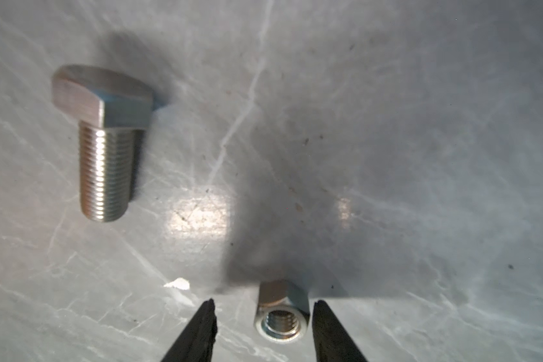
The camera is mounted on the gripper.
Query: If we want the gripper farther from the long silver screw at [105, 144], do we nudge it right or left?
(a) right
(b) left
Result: a
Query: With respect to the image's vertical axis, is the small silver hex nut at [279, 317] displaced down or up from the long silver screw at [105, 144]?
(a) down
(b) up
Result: a
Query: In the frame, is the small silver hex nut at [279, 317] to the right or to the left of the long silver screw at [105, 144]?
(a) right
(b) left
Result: a
